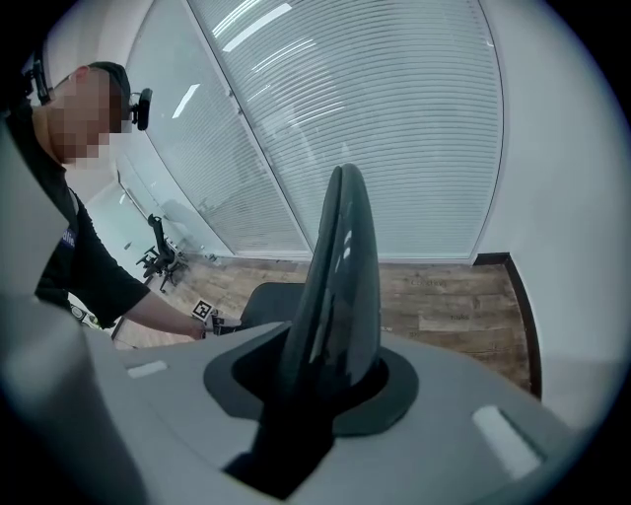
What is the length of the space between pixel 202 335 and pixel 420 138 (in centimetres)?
108.2

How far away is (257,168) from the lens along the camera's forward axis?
775 mm

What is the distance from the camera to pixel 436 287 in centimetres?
75.1

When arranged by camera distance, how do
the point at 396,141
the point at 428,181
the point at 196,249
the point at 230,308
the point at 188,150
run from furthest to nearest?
the point at 196,249, the point at 230,308, the point at 188,150, the point at 428,181, the point at 396,141

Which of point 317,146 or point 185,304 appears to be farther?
point 185,304

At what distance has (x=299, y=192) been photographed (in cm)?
82.6

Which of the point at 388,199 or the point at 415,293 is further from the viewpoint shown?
the point at 415,293

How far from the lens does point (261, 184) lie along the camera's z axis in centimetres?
85.8

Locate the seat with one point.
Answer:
[267, 296]

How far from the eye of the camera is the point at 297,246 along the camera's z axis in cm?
121.1

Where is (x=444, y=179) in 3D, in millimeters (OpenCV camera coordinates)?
(581, -315, 503)

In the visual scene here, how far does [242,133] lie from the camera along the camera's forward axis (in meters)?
0.628

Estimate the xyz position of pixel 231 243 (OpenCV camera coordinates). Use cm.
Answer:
(-94.7, -7.2, 157.1)

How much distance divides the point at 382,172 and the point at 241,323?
85.3 centimetres

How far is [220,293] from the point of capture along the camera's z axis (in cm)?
137.4

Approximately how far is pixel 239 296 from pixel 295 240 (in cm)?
74.2

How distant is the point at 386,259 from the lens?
988 millimetres

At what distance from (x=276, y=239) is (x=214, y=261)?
1.305 m
